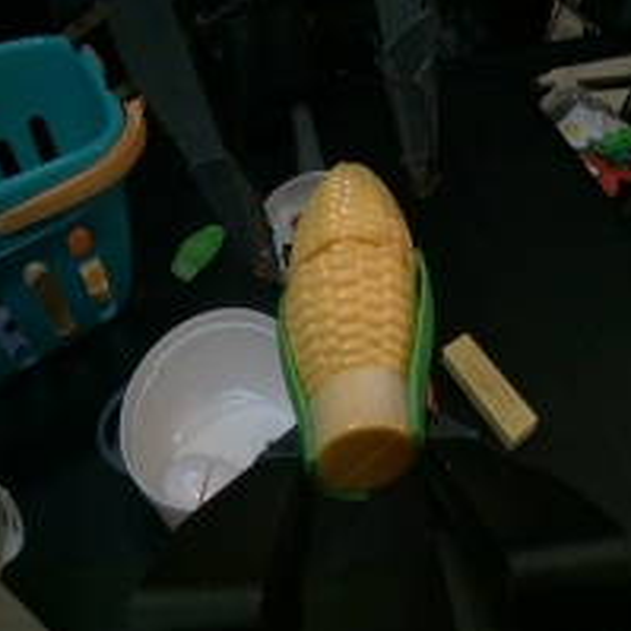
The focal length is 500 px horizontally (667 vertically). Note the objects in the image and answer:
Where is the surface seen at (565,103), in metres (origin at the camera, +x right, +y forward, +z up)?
(0.583, 1.134, 0.371)

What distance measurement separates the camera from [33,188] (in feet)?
1.06

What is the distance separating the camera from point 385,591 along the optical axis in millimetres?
278

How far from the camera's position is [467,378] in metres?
0.34

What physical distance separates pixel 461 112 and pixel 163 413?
0.41m

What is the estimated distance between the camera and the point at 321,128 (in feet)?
1.81

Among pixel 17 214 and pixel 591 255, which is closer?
pixel 17 214

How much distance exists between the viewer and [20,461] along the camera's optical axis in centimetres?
34.7

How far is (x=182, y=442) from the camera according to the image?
0.33 metres

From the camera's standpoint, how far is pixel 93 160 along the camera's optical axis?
0.34 m

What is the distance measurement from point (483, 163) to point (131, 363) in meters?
0.36

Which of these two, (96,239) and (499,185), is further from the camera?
(499,185)

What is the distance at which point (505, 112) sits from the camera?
1.808ft

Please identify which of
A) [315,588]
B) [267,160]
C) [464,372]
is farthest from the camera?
[267,160]

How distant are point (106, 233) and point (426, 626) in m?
0.29

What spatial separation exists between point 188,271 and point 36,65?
7.46 inches

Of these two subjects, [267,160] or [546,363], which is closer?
[546,363]

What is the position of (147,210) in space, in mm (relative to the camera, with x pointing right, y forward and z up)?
(-159, 490, 74)

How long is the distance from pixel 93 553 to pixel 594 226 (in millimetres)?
444

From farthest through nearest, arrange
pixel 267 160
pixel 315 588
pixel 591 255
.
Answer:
pixel 267 160
pixel 591 255
pixel 315 588

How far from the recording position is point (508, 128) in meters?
0.53

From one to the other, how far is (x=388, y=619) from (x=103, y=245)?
10.95 inches

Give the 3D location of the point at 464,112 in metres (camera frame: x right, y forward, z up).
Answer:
(0.167, 0.555, 0.170)
